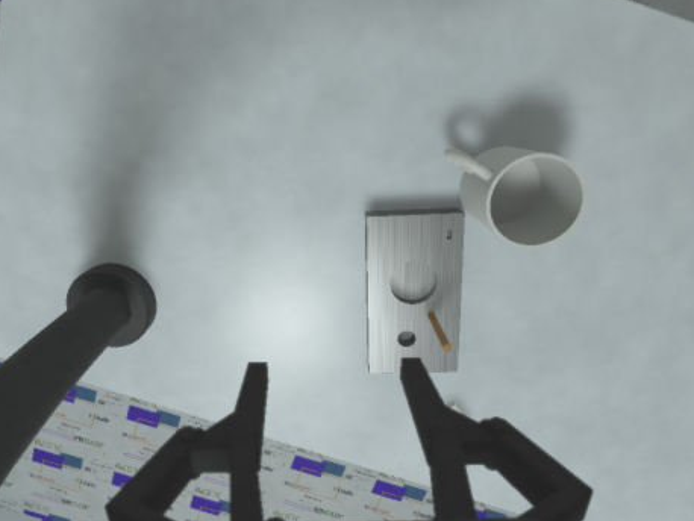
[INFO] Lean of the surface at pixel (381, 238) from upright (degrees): 90
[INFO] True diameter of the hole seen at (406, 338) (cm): 1.8
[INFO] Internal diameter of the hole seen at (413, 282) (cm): 4.5
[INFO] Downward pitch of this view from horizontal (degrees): 71
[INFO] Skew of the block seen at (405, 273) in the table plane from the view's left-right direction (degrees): 89
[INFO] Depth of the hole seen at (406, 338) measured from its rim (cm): 1.4
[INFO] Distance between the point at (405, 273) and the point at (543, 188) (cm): 14.9
